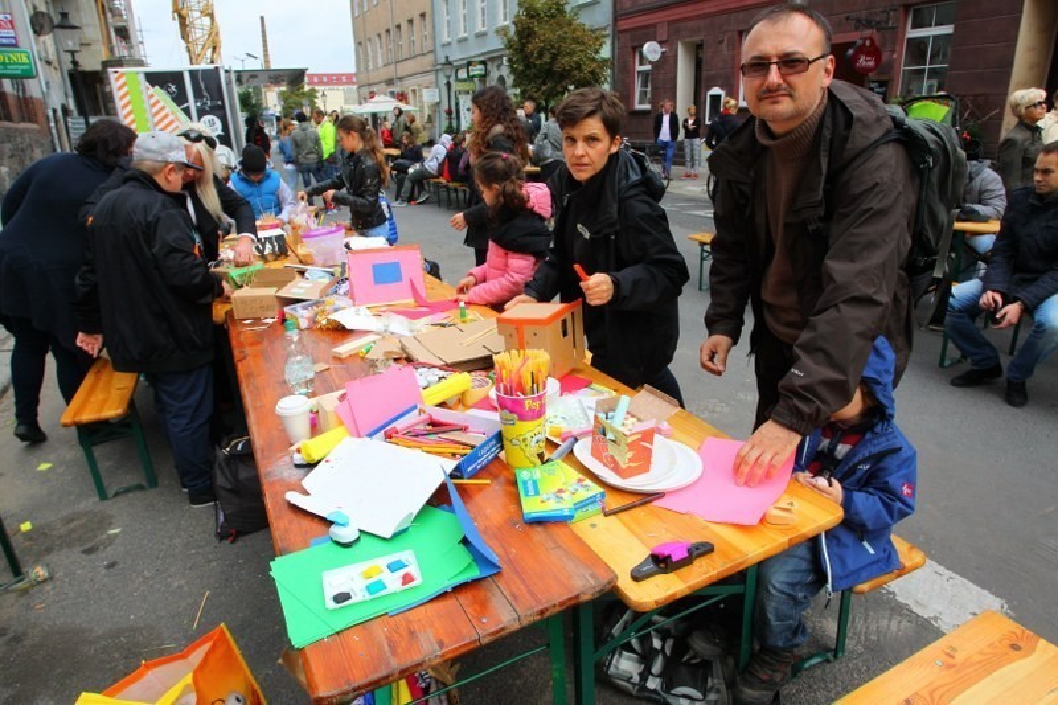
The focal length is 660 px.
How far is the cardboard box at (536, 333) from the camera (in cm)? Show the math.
Opposite edges: (497, 331), (583, 331)
Actual size ≈ 30.7 cm
Size in pixels = 583 − 497 = 86 px
Distance = focal length × actual size / size in pixels = 660 × 30.7 / 86 = 235.6 cm
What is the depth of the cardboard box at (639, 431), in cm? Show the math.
Opposite edges: (651, 387), (610, 471)
Actual size ≈ 24.6 cm
Size in pixels = √((651 − 610)² + (471 − 387)²) = 93 px
Distance = focal length × actual size / size in pixels = 660 × 24.6 / 93 = 174.6 cm
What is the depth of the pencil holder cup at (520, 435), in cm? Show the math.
Opposite edges: (520, 395), (521, 469)
Actual size ≈ 19.6 cm
Size in pixels = √((521 − 520)² + (469 − 395)²) = 74 px
Distance = focal length × actual size / size in pixels = 660 × 19.6 / 74 = 174.8 cm
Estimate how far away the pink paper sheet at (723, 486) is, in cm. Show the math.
Opposite edges: (655, 504), (792, 458)
Actual size ≈ 36.6 cm
Size in pixels = √((792 − 655)² + (504 − 458)²) = 145 px
Distance = focal length × actual size / size in pixels = 660 × 36.6 / 145 = 166.6 cm
